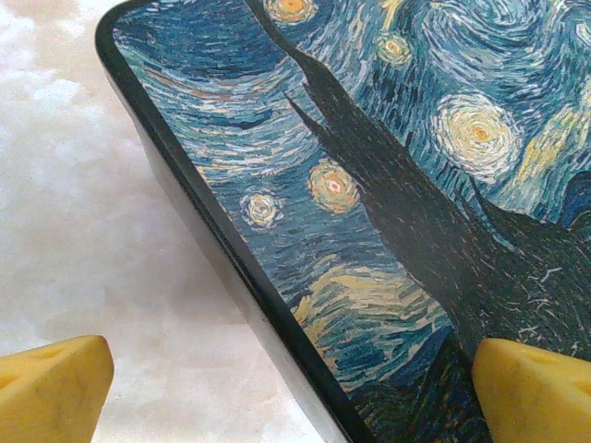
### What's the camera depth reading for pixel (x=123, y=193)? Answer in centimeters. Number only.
17.4

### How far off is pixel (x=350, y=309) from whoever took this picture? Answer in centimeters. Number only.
8.7

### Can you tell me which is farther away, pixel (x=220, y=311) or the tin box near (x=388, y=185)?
pixel (x=220, y=311)

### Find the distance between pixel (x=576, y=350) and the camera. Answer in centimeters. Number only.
9.5

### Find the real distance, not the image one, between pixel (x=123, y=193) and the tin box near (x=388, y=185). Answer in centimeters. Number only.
13.1

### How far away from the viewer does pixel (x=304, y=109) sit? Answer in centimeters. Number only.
10.5

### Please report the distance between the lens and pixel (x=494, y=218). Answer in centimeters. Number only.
10.3

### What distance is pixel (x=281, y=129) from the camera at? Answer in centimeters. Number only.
10.2

